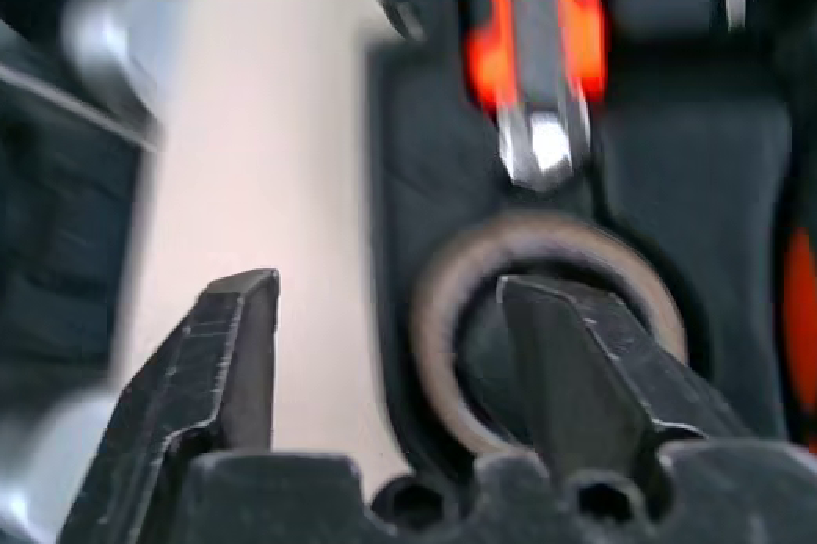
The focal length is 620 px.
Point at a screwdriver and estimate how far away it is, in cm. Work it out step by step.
Position in the image: (537, 19)
Opposite edges: (466, 48), (603, 40)
Apparent size = sqrt((603 - 466)**2 + (48 - 40)**2) = 137 px
True size ~ 2.7 cm
Distance from the camera = focal length * true size / apparent size = 620 * 2.7 / 137 = 12.2 cm
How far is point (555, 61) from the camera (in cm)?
11.9
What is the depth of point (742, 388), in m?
0.107
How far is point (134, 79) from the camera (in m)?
0.328
